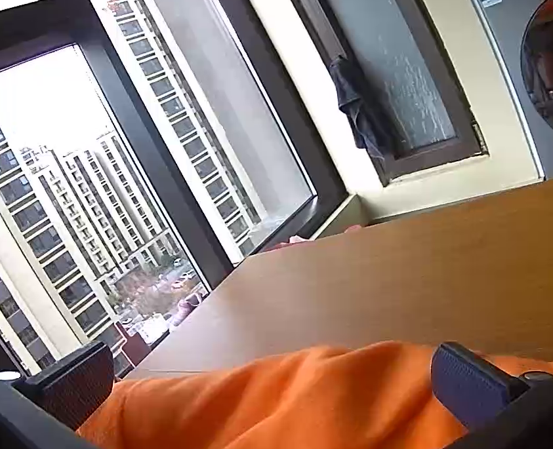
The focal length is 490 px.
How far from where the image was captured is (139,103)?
1.318 m

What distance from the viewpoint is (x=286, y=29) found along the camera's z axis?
174.9 cm

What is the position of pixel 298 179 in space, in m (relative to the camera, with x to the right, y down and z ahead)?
(0.088, -0.184, 1.991)

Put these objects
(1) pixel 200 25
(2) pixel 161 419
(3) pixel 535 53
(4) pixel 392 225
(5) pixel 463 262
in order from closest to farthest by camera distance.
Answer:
(2) pixel 161 419 → (5) pixel 463 262 → (4) pixel 392 225 → (3) pixel 535 53 → (1) pixel 200 25

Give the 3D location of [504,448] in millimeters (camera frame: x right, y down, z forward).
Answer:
(35, 35, 65)

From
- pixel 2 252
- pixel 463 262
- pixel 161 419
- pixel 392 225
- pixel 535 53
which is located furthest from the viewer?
pixel 535 53

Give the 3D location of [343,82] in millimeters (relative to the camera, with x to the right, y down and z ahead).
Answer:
(238, -503, 1686)

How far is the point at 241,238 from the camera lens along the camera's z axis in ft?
5.614

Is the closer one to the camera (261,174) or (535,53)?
(535,53)

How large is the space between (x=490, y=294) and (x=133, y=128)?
3.860ft

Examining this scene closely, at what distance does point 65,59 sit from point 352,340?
4.034 ft

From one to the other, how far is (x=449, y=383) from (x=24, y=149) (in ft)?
4.173

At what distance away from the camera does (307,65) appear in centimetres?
178.0

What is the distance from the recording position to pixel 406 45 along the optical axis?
62.04 inches

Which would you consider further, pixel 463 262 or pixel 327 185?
pixel 327 185

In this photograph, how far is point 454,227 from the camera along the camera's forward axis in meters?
0.510

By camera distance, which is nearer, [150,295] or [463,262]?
[463,262]

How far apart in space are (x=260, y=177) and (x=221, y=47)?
1.874ft

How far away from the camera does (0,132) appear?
110.1 centimetres

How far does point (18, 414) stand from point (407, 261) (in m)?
0.460

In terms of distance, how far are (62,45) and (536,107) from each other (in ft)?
4.654

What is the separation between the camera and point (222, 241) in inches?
61.09

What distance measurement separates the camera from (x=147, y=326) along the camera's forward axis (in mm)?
1337
